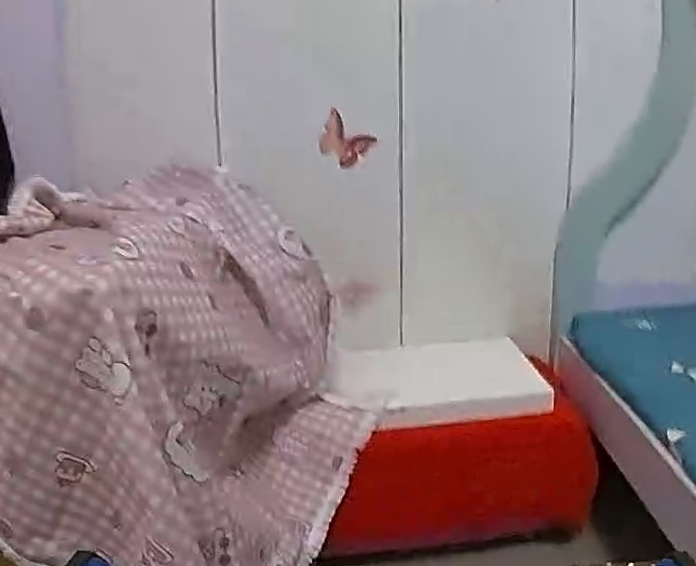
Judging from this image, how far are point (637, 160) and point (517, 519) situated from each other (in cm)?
87.9

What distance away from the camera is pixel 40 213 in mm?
1046

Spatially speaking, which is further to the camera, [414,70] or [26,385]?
[414,70]

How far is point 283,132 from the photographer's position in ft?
4.63

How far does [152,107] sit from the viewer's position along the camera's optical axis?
4.466 feet

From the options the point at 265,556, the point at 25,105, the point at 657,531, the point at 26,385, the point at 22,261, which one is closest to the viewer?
the point at 26,385

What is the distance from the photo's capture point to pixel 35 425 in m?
0.73

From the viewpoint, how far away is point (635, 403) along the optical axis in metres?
1.19

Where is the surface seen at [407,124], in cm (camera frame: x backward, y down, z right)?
(-142.4, -34.9, 12.7)

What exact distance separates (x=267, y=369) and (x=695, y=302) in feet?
3.85

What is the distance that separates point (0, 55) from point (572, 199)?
1.32 m

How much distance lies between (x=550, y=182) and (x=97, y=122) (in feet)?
3.37

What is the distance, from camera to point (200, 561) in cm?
77.7

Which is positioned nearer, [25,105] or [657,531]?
[25,105]

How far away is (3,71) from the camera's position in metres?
1.22

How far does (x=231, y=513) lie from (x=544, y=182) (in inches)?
40.91

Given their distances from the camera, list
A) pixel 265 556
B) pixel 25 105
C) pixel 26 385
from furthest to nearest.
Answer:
pixel 25 105 > pixel 265 556 > pixel 26 385

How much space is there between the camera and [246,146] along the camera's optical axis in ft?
4.63

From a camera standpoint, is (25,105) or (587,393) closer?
(25,105)

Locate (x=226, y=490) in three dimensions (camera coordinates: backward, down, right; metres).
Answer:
(-1.005, 0.326, -0.197)

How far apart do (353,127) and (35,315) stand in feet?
2.92

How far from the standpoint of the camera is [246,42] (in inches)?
52.93

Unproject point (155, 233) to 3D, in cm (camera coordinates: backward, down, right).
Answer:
(-90.7, -7.3, -27.0)
